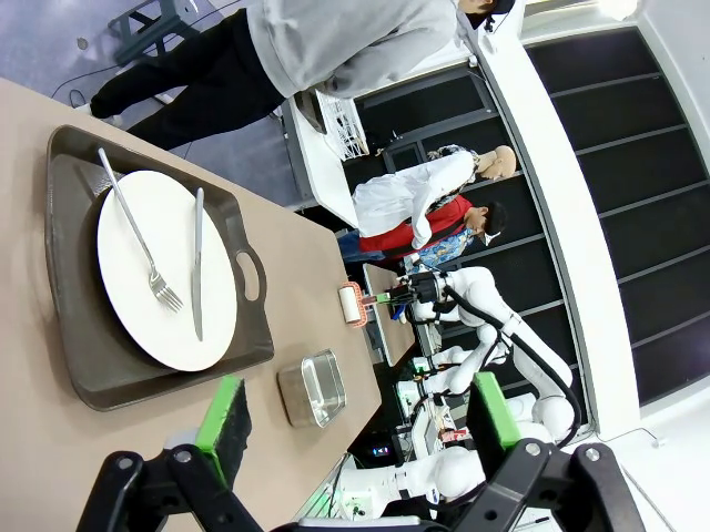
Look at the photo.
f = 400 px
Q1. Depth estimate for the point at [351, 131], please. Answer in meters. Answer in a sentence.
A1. The camera sees the point at [351, 131] at a depth of 2.113 meters.

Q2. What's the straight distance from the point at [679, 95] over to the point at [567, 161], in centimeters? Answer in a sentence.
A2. The 3D distance between the point at [679, 95] and the point at [567, 161] comes to 196.6 centimeters.

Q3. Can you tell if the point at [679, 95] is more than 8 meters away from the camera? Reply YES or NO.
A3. NO

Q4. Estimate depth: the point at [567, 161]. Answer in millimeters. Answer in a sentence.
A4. The point at [567, 161] lies at roughly 4106 millimeters from the camera.

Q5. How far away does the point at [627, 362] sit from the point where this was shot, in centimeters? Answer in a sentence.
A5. The depth of the point at [627, 362] is 369.1 centimeters.

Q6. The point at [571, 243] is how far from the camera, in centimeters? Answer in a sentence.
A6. In camera coordinates, the point at [571, 243] has a depth of 404.5 centimeters.

